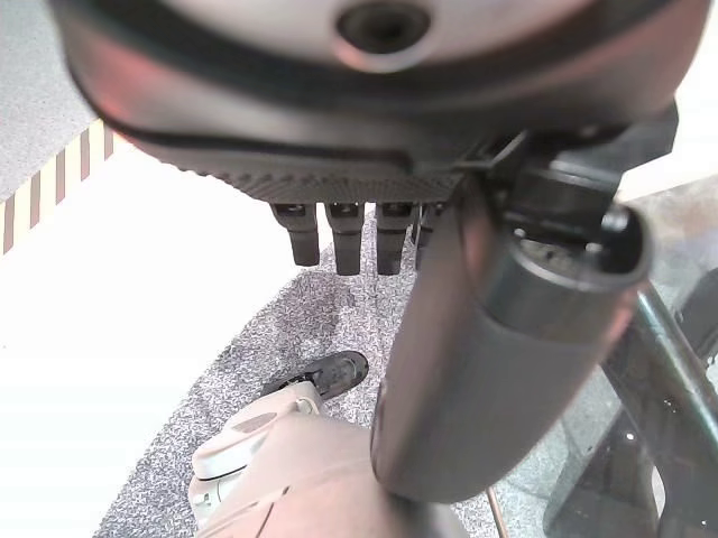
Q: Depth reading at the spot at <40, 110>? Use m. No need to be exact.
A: The spot at <40, 110> sits about 0.64 meters away.
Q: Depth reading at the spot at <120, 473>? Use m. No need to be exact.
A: The spot at <120, 473> sits about 0.52 meters away.
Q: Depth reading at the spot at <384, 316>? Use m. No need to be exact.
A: The spot at <384, 316> sits about 0.63 meters away.
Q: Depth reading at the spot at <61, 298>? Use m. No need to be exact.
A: The spot at <61, 298> sits about 0.57 meters away.
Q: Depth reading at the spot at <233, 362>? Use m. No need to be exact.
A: The spot at <233, 362> sits about 0.58 meters away.
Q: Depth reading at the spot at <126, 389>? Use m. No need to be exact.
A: The spot at <126, 389> sits about 0.55 meters away.
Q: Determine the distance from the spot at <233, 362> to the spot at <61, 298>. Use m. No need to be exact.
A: The distance is about 0.30 meters.
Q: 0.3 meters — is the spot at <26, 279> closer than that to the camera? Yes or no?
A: No
